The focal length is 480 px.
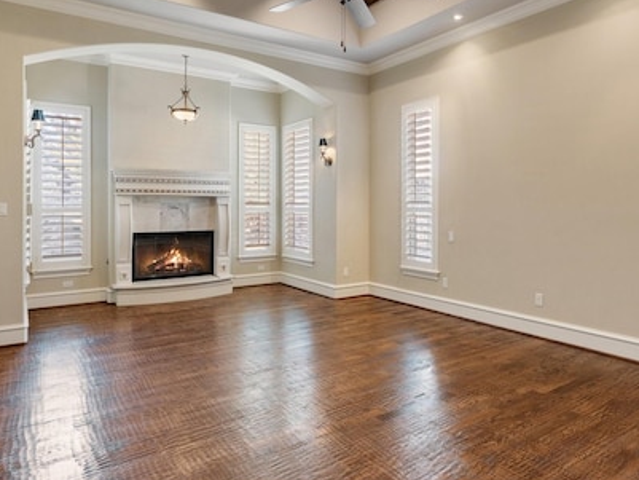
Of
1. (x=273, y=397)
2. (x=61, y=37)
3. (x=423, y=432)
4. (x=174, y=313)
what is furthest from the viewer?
(x=174, y=313)

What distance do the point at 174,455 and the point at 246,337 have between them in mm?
2344

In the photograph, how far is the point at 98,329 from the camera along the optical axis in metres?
5.51

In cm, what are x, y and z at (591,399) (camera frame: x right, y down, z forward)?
(191, 111, 336)

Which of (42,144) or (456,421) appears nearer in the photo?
(456,421)

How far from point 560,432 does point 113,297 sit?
5.78 metres

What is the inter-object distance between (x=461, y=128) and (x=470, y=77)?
60 centimetres

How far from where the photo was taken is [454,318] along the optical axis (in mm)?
5753

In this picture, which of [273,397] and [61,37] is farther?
[61,37]

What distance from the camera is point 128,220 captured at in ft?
22.2

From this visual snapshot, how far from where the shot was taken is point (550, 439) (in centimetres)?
281

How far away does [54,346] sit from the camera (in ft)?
15.9

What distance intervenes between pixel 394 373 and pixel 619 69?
329cm

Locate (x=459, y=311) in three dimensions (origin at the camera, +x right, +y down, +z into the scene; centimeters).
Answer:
(169, 84, 576)

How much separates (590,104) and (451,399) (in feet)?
9.78

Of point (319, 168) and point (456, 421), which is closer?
point (456, 421)

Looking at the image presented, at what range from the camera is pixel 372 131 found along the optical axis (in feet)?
22.9

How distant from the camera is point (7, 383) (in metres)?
3.89

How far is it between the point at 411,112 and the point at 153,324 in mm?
4124

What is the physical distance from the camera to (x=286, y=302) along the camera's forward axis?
685 centimetres

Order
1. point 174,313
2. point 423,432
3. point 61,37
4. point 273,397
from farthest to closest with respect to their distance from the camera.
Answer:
1. point 174,313
2. point 61,37
3. point 273,397
4. point 423,432

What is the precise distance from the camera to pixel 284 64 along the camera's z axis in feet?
20.5

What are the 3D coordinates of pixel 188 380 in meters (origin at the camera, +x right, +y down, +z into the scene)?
(-1.01, 1.08, 3.91)
